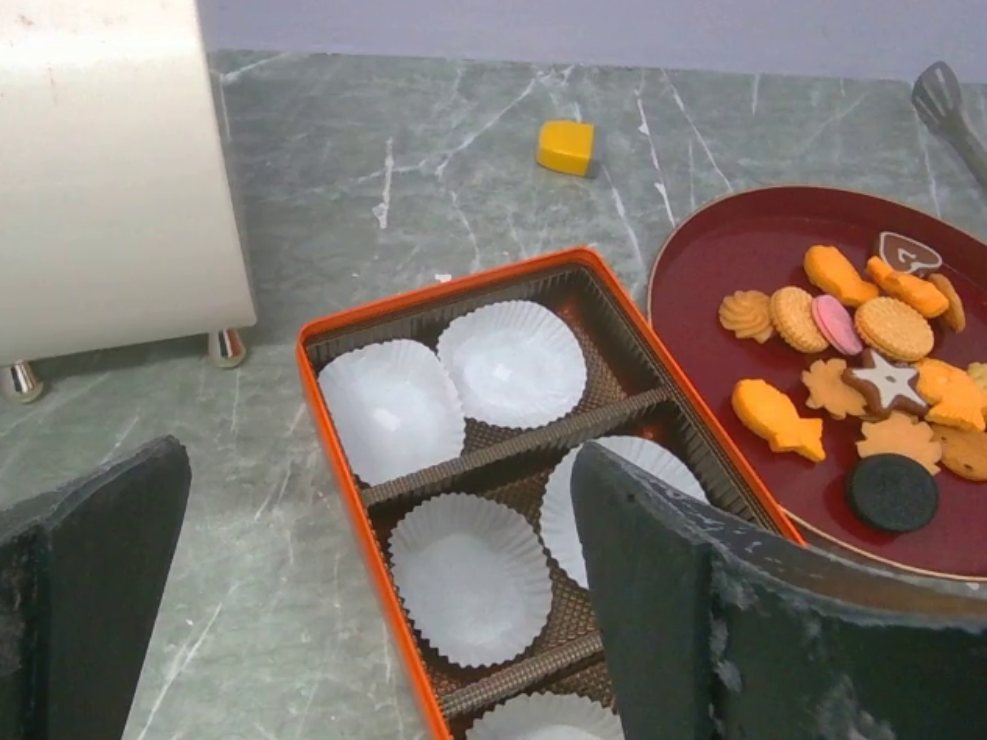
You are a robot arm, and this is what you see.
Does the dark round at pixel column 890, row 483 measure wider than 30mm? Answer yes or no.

Yes

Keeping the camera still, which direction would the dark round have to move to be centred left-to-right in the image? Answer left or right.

Left

